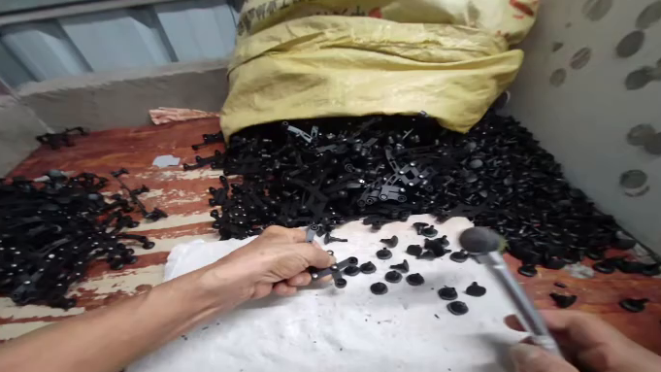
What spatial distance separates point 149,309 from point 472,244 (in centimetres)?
21.4

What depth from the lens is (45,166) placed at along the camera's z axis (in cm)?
58.7

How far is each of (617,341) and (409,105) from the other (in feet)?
1.169

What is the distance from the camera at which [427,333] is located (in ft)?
0.767

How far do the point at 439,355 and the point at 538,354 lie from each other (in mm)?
72

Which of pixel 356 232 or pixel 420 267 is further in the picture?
pixel 356 232

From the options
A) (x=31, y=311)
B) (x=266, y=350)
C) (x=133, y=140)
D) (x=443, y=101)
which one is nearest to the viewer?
(x=266, y=350)

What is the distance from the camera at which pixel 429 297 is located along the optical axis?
0.269m

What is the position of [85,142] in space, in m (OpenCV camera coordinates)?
(-0.556, -0.131, 0.676)

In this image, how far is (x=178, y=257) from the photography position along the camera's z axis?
320 mm

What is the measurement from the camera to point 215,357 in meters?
0.212

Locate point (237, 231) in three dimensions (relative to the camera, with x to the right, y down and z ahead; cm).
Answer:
(-11.4, 7.3, 35.5)

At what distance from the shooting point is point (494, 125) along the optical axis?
1.721ft

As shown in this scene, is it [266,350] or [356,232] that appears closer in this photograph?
[266,350]

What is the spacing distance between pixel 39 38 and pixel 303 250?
0.927m

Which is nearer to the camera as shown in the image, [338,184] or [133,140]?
[338,184]

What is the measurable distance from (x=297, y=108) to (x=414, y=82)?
15.0cm

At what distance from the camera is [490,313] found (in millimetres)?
251

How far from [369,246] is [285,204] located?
12.4cm

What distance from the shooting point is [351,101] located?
0.428 meters

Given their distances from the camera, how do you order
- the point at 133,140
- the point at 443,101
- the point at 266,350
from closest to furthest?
the point at 266,350
the point at 443,101
the point at 133,140

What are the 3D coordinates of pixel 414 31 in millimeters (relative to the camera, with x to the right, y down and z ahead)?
(95, -235, 447)

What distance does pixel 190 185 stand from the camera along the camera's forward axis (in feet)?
1.621
